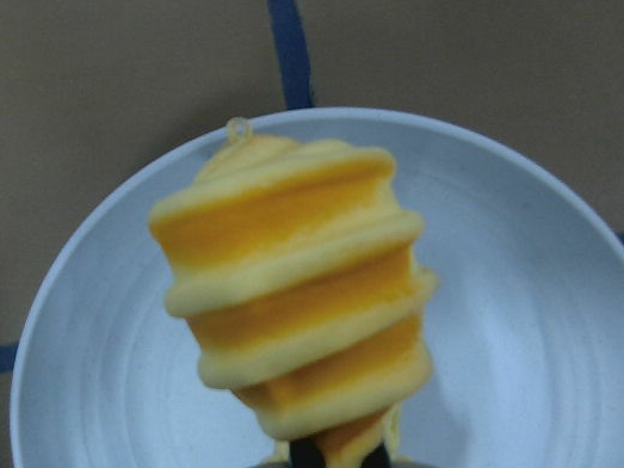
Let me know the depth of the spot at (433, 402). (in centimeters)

19.0cm

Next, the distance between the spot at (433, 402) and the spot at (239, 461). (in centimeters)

7.1cm

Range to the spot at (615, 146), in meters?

0.180m

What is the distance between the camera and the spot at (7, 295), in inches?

7.4in

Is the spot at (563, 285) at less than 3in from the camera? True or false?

false

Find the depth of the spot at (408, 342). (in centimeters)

11.9cm

